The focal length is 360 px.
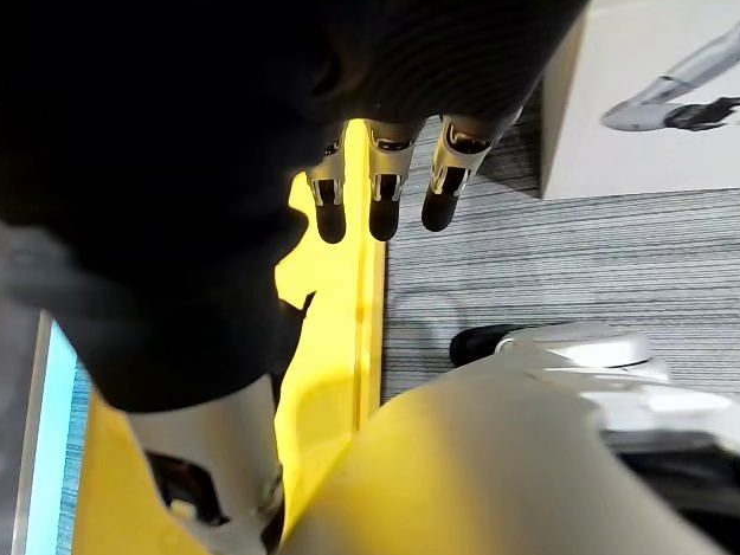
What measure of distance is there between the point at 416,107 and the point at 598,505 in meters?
0.096

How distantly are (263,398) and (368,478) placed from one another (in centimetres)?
4.4

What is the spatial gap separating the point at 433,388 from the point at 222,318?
0.316 ft

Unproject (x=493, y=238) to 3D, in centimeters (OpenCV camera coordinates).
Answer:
(19.5, -6.2, 57.6)

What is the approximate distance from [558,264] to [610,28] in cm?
33.6

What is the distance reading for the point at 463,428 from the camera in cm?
10.6

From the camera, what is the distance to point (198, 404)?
0.207 ft

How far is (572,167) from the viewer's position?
1.502 feet

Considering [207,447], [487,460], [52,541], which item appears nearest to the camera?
[207,447]

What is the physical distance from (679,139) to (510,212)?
0.219 meters

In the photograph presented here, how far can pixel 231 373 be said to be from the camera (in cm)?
6.4

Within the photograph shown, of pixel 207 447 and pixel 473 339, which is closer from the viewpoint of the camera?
pixel 207 447

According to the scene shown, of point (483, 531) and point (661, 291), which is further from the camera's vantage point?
point (661, 291)

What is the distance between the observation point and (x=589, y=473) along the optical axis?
87 millimetres

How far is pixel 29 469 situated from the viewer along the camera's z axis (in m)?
0.780

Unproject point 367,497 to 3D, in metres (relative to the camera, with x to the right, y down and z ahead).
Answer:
(-0.001, 0.057, 0.089)

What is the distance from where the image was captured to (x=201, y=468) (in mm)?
68

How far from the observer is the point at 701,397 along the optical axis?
161mm

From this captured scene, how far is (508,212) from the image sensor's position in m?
0.573

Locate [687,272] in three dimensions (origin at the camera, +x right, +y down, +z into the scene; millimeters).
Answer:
(430, -6, 490)

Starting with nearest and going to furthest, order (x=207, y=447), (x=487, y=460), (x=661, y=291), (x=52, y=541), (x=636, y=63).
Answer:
(x=207, y=447) → (x=487, y=460) → (x=636, y=63) → (x=661, y=291) → (x=52, y=541)

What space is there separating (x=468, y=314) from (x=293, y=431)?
32.2 centimetres

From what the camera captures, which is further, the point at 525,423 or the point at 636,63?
the point at 636,63
